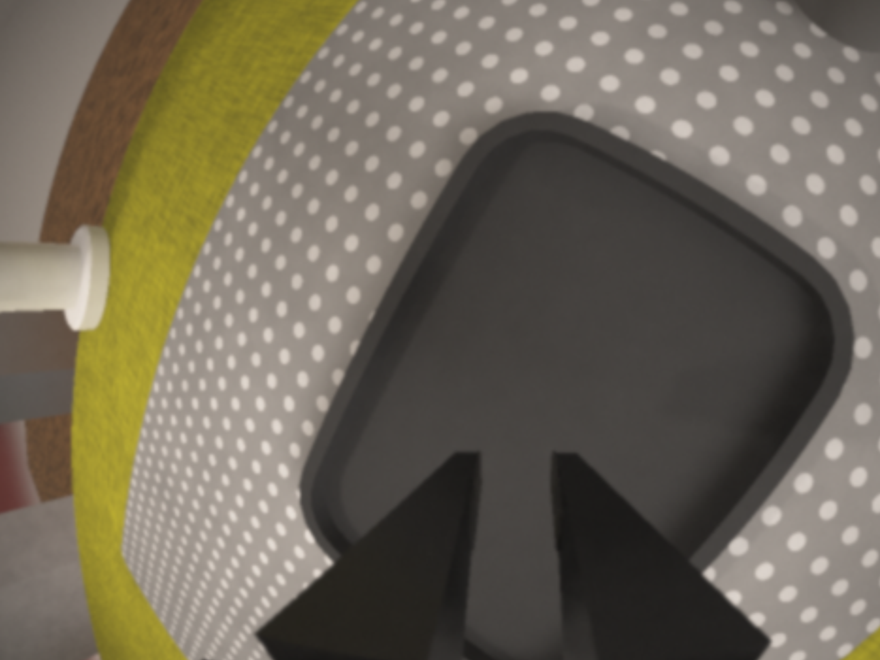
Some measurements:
**Question:** Going by the picture from the wrist, should the gripper shift up or shift down to point at the tray at (x=585, y=355)? Answer in JSON.
**Answer:** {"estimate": "up"}

**Question:** Going by the picture from the wrist, should the gripper shift up or shift down to point at the spot at (x=48, y=249)? Answer in JSON.
**Answer:** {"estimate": "up"}

**Question:** Going by the picture from the wrist, should the gripper shift up or shift down to point at the spot at (x=586, y=338)? Answer in JSON.
**Answer:** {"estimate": "up"}

**Question:** Going by the picture from the wrist, should the gripper shift up or shift down to point at the spot at (x=413, y=257)? Answer in JSON.
**Answer:** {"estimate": "up"}

**Question:** Left of the end effector or right of it, where's the tray at (x=585, y=355)? Answer in JSON.
**Answer:** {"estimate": "right"}

